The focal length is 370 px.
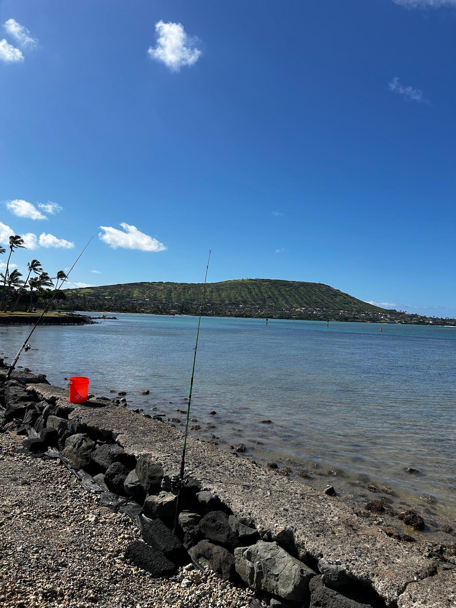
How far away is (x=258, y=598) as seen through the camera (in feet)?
13.7

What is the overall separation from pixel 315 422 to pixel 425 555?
8.15 metres

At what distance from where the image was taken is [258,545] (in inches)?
171

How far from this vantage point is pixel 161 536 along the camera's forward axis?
5.06 m

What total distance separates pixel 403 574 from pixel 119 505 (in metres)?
4.25

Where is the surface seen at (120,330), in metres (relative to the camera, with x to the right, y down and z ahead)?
(-20.30, 4.92, 70.06)

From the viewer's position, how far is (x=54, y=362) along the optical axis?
24.5 meters

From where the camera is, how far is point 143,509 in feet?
18.9

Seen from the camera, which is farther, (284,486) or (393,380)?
(393,380)

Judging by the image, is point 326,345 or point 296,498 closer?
point 296,498

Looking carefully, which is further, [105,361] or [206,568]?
[105,361]

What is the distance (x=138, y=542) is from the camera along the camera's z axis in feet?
16.6

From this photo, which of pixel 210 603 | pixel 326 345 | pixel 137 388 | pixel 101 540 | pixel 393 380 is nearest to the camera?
pixel 210 603

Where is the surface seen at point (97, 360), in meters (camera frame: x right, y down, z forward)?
(-9.27, 4.04, 26.45)

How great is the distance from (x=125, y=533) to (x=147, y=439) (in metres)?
2.23

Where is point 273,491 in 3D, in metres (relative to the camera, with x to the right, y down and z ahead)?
(0.69, 2.84, 5.64)

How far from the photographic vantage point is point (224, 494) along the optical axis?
5340 millimetres

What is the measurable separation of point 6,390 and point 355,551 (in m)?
11.7

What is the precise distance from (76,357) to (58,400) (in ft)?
60.5

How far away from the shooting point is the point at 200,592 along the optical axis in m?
4.31

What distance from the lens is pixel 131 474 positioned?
650 cm

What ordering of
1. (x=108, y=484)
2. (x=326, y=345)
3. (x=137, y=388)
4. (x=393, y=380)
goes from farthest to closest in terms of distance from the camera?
1. (x=326, y=345)
2. (x=393, y=380)
3. (x=137, y=388)
4. (x=108, y=484)

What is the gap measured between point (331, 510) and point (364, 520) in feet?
1.76
